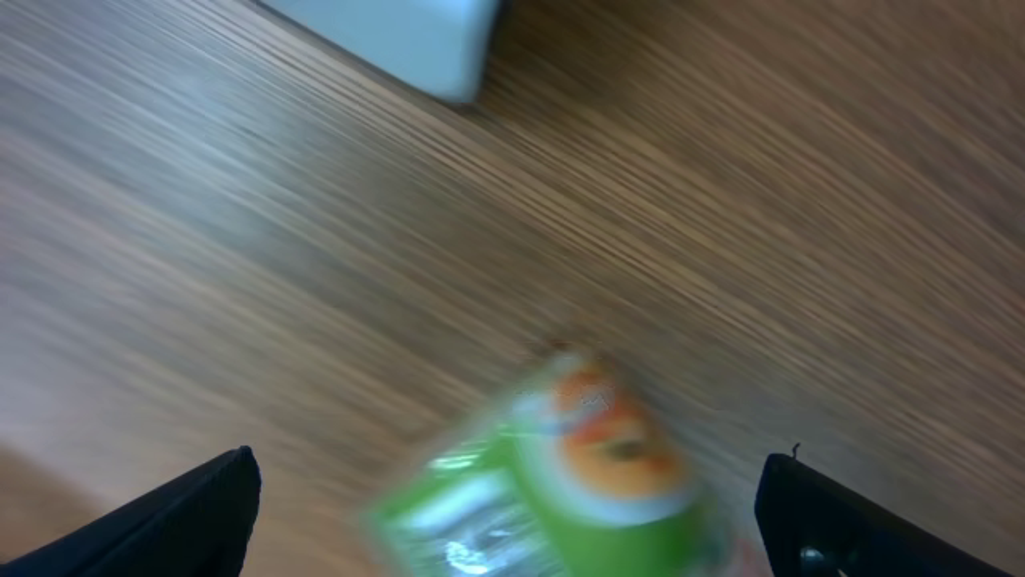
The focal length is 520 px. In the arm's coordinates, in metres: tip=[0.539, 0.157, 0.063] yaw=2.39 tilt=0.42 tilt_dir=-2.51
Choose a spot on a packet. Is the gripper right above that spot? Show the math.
Packet: at (561, 494)
Where the gripper would land: (490, 396)
Gap right in the picture ≈ 0.022 m
Gap up in the picture ≈ -0.029 m
Picture right, in the arm's axes = (cos(yaw), sin(yaw)) = (cos(2.39), sin(2.39)) = (-0.731, 0.683)
Picture up, in the arm's axes = (-sin(yaw), cos(yaw)) = (-0.683, -0.731)
Move = gap right × picture right + gap up × picture up = 0.022 × (-0.731, 0.683) + (-0.029) × (-0.683, -0.731) = (0.004, 0.036) m
New position = tip + move = (0.539, 0.157) + (0.004, 0.036) = (0.543, 0.193) m
Length of the move = √(0.004² + 0.036²) = 0.036 m
Lined up (within 0.02 m)? 0.036 ≥ 0.02, so no
